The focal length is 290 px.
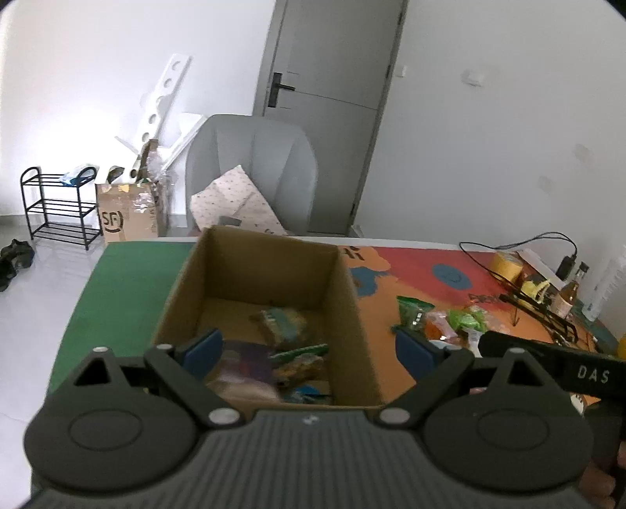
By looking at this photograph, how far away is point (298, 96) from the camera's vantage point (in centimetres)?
166.1

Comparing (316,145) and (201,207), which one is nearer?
(201,207)

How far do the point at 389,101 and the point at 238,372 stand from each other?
205.1cm

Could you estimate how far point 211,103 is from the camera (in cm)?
153.1

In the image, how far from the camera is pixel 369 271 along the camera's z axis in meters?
0.504

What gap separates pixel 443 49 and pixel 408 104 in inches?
17.43

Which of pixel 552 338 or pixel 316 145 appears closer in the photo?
pixel 552 338

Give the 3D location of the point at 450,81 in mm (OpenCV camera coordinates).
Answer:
(736, -946, 1186)

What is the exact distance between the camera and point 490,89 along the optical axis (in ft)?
3.106

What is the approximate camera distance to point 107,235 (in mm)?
1484

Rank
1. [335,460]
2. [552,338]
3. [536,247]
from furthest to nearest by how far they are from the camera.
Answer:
1. [536,247]
2. [552,338]
3. [335,460]

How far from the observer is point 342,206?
7.210ft

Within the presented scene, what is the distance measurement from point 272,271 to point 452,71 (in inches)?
59.84

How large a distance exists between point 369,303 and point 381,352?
0.096 metres

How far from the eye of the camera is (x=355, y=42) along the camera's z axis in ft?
4.989

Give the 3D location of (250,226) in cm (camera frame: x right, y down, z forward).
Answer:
(-19.6, -11.7, 94.2)

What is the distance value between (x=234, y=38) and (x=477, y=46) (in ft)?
4.481

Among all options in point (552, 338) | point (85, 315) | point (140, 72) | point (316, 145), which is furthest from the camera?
point (316, 145)

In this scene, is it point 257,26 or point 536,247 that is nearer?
point 536,247

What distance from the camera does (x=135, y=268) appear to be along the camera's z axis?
1.245ft

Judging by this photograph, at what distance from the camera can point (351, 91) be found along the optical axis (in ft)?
5.627

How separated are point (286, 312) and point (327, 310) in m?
0.047

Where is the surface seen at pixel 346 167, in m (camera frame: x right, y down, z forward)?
(0.264, -0.684, 2.024)
